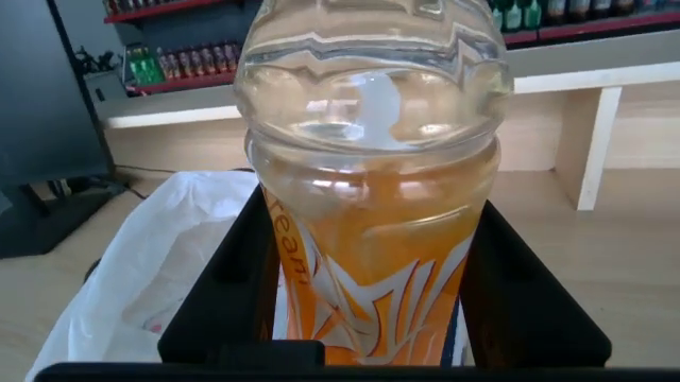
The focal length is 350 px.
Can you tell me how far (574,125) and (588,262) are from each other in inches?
7.45

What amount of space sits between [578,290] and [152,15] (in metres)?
2.26

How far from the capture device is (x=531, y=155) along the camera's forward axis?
0.53 m

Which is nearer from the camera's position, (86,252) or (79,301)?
(79,301)

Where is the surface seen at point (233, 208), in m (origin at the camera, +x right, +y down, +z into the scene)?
(-0.149, 0.024, 0.497)

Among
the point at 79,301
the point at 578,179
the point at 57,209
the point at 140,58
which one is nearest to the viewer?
the point at 79,301

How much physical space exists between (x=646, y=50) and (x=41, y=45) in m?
0.81

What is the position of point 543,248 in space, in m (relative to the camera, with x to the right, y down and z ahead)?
(0.239, 0.066, 0.401)

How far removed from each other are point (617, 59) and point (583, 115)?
7.1 cm

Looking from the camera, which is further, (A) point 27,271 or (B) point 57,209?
(B) point 57,209

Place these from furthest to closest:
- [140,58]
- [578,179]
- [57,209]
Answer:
[140,58], [57,209], [578,179]

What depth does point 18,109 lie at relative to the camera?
0.57m

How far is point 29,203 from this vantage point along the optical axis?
0.69 metres

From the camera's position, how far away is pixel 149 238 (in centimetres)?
44.6

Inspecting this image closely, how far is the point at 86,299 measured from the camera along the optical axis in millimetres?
363

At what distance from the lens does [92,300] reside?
0.37m

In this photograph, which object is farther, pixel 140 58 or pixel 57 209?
pixel 140 58

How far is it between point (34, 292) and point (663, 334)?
767mm

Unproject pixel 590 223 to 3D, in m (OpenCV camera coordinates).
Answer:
(0.308, 0.039, 0.421)

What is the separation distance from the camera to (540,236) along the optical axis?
1.372 feet

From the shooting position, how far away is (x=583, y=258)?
0.38 m

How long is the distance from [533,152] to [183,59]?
1.88 metres

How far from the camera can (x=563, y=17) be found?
59.47 inches
